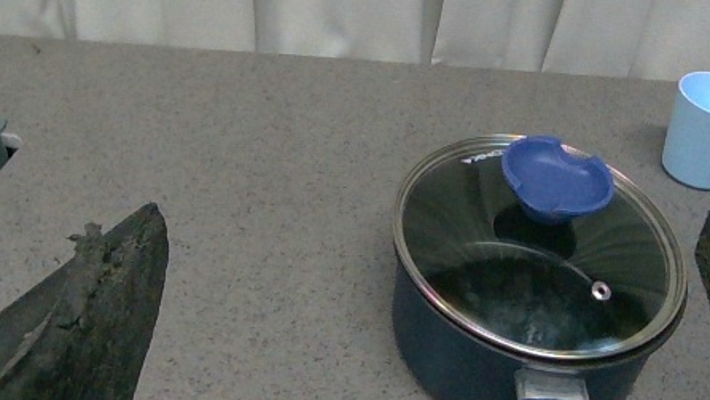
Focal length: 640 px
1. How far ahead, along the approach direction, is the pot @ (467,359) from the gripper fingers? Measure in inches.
Something like 5.5 inches.
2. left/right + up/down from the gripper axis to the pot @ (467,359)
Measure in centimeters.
Move 4.1 centimeters to the right and 20.7 centimeters down.
